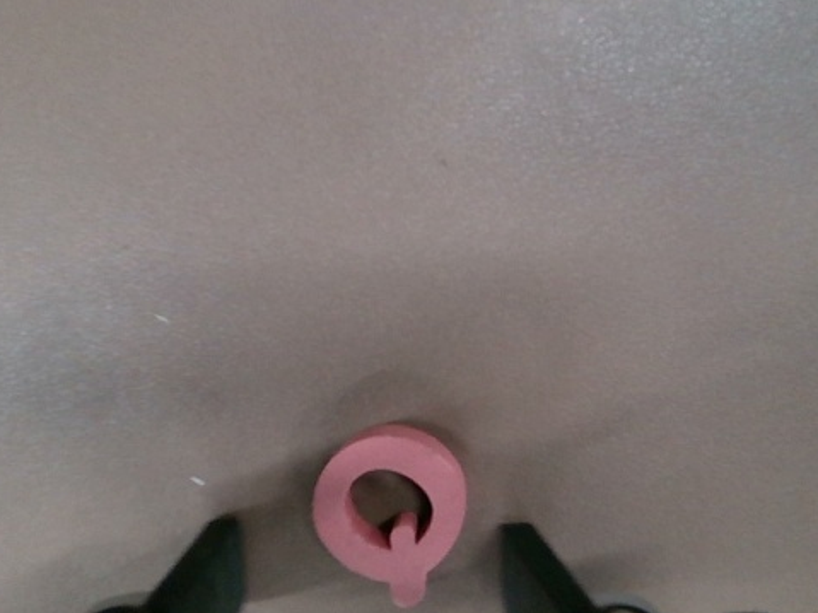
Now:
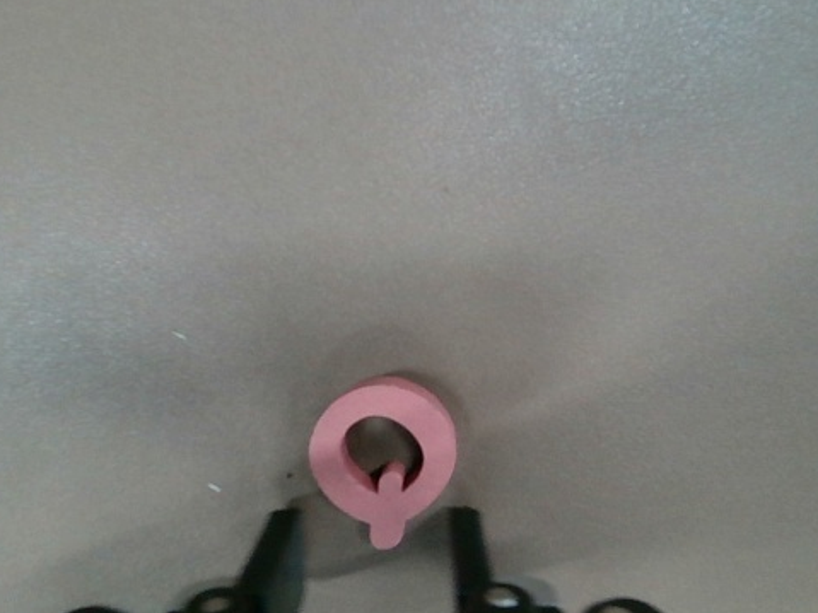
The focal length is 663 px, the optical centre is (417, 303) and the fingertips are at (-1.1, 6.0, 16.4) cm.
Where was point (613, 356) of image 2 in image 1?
[629, 377]
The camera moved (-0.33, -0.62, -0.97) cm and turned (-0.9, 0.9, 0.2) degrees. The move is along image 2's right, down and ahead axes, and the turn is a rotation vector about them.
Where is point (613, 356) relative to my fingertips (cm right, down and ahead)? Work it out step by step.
Match in image 1: (629, 377)
Lens distortion: small
Without the rotation = (629, 377) rotated by (0.9, -0.9, -0.2) degrees = (617, 365)
Disparity in y = 365 - 356 = 9 px, too small to triangulate
Estimated depth ≈ 15.0 cm
Right of the camera = (x - centre x) * depth / focal length = (613 - 417) * 15.0 / 663 = 4.4 cm
Down from the camera = (y - centre y) * depth / focal length = (356 - 303) * 15.0 / 663 = 1.2 cm
Offset = (right, down, depth) - fingertips = (4.4, 1.2, 15.0) - (-1.1, 6.0, 16.4) = (5.5, -4.8, -1.4) cm
Between the fingers? no
